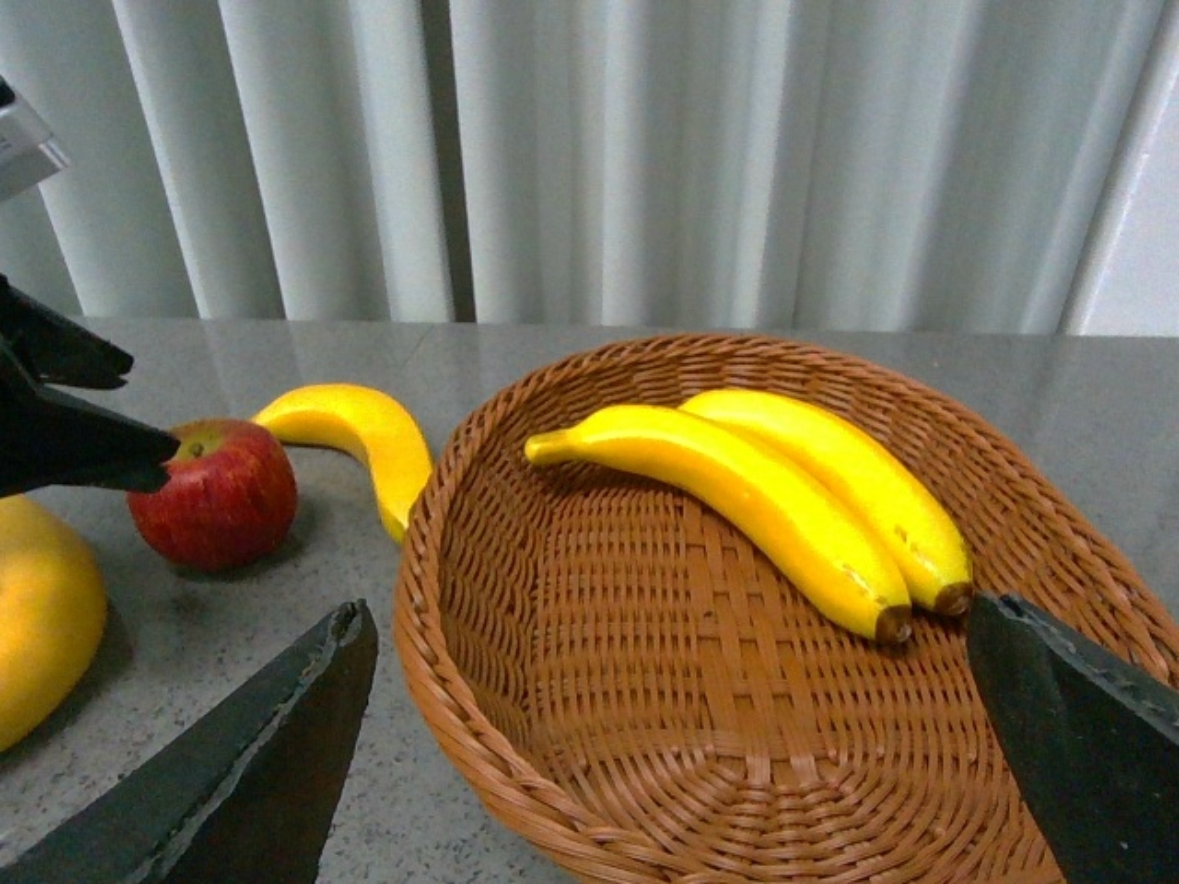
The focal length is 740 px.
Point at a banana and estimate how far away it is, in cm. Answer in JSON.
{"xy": [770, 501], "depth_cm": 32.7}
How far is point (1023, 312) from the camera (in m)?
0.639
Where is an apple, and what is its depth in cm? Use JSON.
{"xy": [223, 511], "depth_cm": 32.6}
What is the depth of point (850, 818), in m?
0.230
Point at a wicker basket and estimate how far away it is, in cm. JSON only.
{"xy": [632, 689], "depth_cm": 27.6}
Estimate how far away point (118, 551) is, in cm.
36.8
